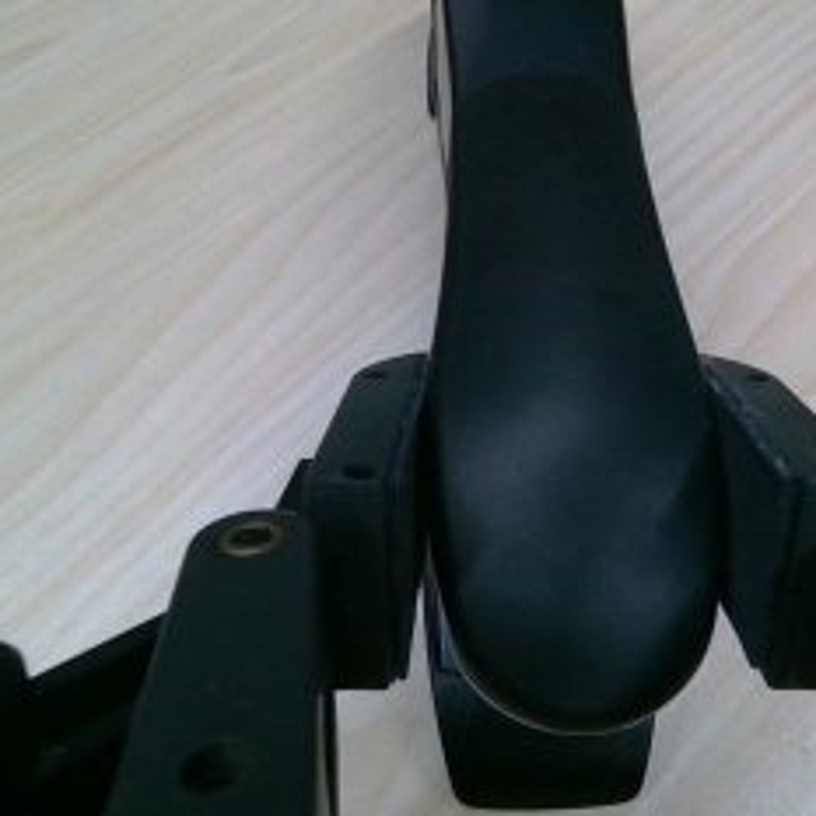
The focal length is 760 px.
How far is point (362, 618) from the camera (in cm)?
8.2
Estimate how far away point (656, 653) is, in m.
0.085
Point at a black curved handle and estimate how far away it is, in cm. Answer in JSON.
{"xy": [572, 464], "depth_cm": 9.1}
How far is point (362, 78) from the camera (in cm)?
24.6
